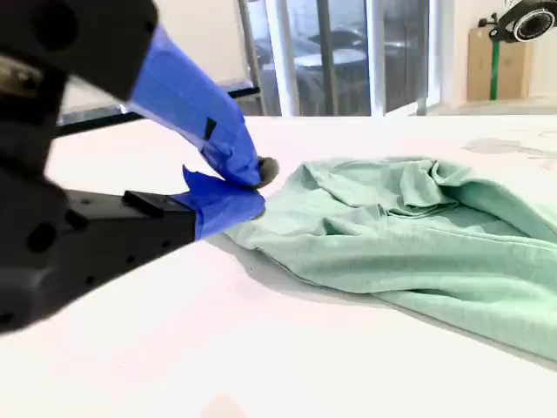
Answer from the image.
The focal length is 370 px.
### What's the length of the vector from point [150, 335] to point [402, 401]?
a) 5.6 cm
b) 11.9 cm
b

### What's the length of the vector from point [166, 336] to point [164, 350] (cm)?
1.0 cm

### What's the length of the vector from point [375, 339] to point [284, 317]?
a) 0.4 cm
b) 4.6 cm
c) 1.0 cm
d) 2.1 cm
b

